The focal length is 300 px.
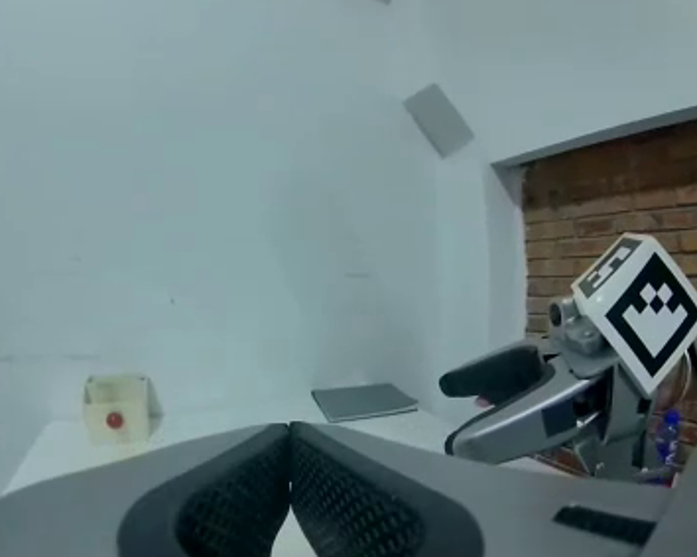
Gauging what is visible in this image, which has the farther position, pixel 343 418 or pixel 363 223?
pixel 363 223

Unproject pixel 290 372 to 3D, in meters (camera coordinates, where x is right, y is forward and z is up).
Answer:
(-0.143, 0.724, -0.242)

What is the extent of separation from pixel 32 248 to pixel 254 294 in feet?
1.686

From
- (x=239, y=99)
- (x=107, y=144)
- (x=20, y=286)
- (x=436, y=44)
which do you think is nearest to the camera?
(x=20, y=286)

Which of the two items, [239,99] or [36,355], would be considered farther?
[239,99]

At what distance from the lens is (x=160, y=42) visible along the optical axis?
54.5cm

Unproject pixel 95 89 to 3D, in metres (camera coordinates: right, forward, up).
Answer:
(-0.564, 0.466, 0.453)

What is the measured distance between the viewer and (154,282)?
55.2cm

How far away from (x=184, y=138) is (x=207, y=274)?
0.331 metres

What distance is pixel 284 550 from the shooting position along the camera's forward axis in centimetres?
25.1

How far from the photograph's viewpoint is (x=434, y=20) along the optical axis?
2.890ft

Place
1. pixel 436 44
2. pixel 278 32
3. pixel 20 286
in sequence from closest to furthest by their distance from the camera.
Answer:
pixel 20 286, pixel 278 32, pixel 436 44

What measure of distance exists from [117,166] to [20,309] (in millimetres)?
380

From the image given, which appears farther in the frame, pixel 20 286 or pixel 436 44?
pixel 436 44

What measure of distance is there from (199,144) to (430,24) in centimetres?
90.9

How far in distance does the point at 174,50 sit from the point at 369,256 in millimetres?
778

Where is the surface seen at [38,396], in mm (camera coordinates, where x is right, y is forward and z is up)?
(-643, 396, -258)

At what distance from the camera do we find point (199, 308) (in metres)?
0.605

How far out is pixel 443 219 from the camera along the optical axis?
1.047m

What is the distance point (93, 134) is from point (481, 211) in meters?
1.104

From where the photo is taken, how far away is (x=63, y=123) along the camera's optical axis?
43.1 centimetres

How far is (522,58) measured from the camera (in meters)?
0.799

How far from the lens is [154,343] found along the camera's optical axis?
1.794 feet
